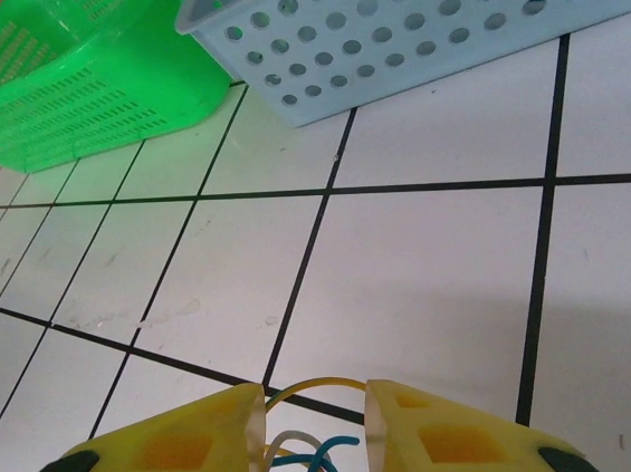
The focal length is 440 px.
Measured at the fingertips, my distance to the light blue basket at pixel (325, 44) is 17 centimeters.
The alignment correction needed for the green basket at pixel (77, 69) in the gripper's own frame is 13 centimeters left and 5 centimeters up.
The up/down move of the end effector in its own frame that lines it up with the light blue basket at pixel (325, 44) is 6 centimeters up.
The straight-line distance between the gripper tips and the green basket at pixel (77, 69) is 23 centimeters.
